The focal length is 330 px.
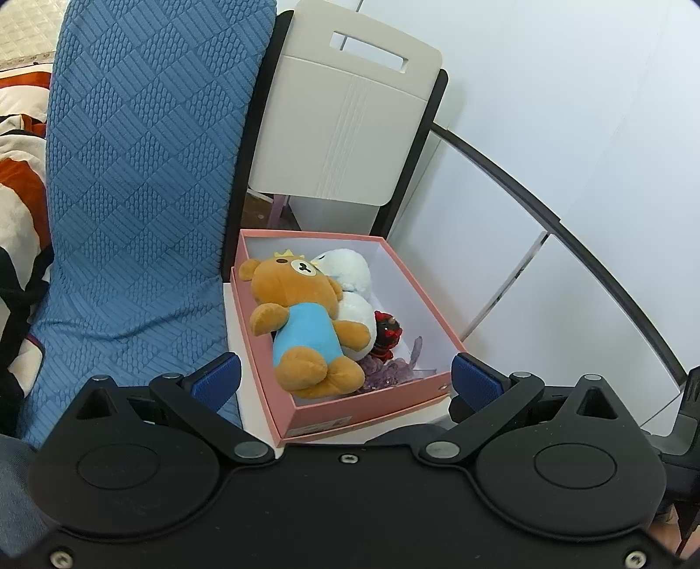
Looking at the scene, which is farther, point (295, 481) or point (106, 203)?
point (106, 203)

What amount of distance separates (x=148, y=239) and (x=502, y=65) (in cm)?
76.0

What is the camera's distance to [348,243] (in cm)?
67.6

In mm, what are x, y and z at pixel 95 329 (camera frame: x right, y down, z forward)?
(-411, 78, 403)

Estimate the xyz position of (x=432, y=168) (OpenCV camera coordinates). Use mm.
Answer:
(189, -262, 713)

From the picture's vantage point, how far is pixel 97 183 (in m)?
0.413

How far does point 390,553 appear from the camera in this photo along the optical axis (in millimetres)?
36

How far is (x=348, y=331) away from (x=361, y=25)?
483 mm

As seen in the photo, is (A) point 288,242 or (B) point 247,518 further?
(A) point 288,242

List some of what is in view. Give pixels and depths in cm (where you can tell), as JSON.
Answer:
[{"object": "blue quilted cover", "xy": [131, 175], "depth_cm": 42.8}, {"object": "white plush", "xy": [350, 276], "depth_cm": 53.5}, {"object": "pink box", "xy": [372, 405]}, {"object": "beige folding chair", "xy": [346, 131], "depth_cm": 54.4}, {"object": "blue shirt", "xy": [302, 324], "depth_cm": 35.5}]

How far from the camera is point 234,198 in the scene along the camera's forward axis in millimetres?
520

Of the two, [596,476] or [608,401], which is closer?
[596,476]

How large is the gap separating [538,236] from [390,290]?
31.8 cm

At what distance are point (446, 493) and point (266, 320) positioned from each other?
31.5cm

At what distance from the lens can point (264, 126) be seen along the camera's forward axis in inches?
18.72

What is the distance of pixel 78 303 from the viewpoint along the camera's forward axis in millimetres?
425

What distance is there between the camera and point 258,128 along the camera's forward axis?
0.468 m

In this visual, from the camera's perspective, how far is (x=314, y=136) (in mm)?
526
